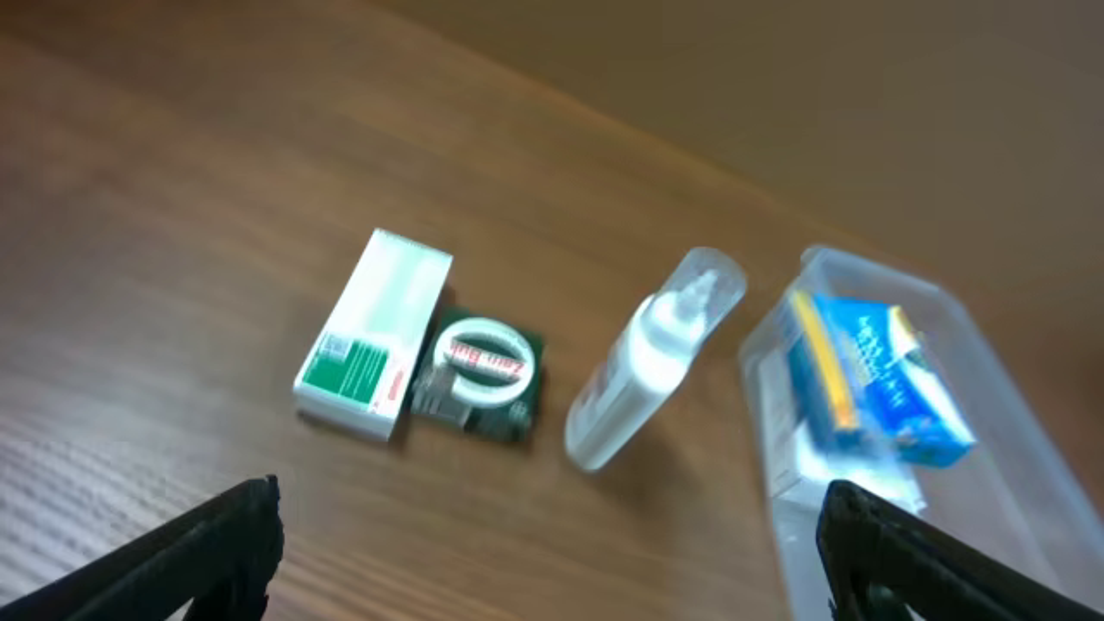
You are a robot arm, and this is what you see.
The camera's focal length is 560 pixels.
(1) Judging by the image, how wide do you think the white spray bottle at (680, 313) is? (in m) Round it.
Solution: 0.03 m
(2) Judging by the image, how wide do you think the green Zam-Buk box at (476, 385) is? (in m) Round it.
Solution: 0.06 m
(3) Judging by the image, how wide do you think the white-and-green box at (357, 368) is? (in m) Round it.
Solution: 0.05 m
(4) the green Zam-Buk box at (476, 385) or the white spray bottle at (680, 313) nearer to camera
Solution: the white spray bottle
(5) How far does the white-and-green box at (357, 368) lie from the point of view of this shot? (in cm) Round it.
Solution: 28 cm
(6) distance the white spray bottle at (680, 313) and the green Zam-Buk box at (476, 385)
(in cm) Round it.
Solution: 12 cm
